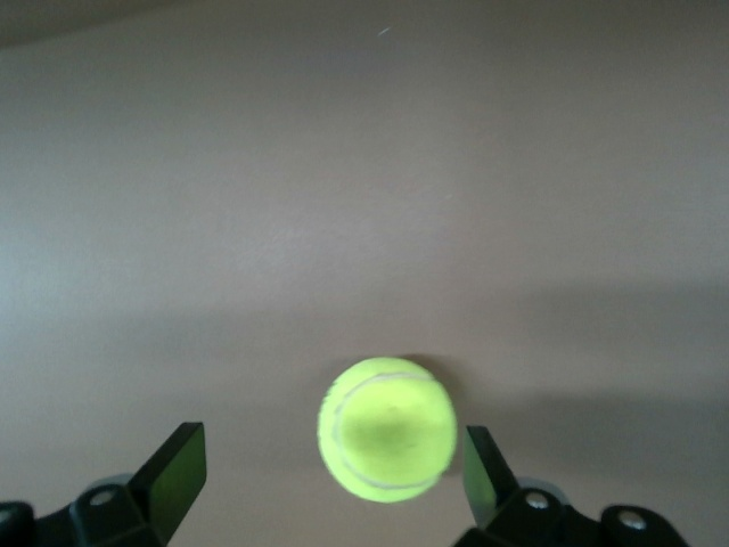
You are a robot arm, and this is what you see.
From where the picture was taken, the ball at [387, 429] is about 0.21m away.
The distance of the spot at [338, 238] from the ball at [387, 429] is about 0.11m.
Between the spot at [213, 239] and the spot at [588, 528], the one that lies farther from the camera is the spot at [213, 239].
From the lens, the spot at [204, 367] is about 0.28m away.
